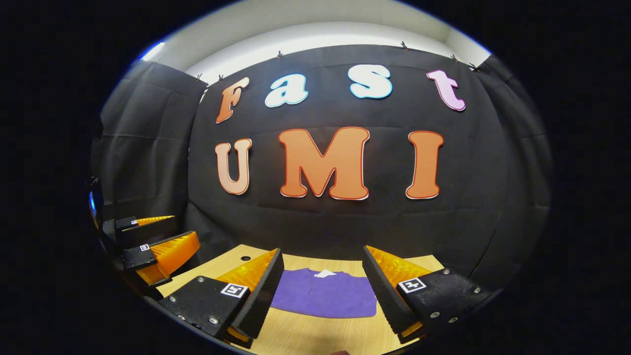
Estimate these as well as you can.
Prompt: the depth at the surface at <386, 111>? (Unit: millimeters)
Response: 506

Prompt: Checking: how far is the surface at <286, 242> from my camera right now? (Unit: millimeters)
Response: 747

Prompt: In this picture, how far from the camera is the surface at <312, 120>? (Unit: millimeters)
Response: 576

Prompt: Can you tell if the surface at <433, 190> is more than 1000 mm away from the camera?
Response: no

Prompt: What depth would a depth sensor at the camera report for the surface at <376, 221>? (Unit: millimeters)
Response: 610

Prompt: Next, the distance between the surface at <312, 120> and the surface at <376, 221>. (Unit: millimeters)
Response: 530

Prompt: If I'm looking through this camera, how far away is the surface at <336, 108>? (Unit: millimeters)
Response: 549

